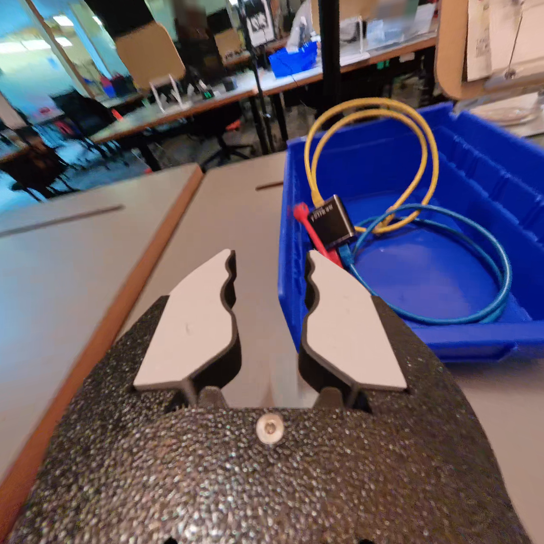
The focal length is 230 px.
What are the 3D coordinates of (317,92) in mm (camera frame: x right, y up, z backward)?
(282, 1103, -1405)

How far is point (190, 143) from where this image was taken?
345.9cm

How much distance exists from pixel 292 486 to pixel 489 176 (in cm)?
31.8

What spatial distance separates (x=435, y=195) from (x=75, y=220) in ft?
2.463

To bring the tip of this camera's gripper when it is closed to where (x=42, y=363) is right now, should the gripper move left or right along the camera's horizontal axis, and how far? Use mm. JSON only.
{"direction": "left", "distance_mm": 270}

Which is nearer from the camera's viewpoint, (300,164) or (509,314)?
(509,314)

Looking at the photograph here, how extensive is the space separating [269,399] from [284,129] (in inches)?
80.05

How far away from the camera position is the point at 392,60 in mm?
1298

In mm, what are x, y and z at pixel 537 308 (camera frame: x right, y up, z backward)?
(220, -30, -190)

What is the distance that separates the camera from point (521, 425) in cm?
15.5

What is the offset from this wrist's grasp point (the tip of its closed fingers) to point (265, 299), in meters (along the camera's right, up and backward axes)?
(-0.008, -0.044, -0.139)

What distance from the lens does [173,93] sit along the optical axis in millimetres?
1568

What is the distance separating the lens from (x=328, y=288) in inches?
3.75

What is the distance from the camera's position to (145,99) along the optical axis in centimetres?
377.3

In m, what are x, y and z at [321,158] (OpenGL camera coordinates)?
(0.074, 0.171, -0.342)

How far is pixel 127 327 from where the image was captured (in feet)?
1.010

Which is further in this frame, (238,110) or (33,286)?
(238,110)

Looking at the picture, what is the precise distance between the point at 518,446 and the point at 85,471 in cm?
23.6

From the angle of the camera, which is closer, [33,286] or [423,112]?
[423,112]

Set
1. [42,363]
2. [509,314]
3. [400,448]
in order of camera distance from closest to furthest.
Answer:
[400,448]
[509,314]
[42,363]

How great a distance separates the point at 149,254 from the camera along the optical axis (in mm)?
386

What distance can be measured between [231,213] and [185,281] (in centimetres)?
36.6

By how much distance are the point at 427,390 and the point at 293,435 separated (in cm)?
3.8

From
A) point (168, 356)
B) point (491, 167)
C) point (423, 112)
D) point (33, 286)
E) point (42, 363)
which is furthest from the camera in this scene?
point (33, 286)

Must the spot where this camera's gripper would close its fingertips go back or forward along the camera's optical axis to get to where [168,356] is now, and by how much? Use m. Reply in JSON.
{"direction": "back", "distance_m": 0.075}

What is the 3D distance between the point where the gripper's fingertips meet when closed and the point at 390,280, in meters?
0.174

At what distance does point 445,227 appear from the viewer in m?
0.275
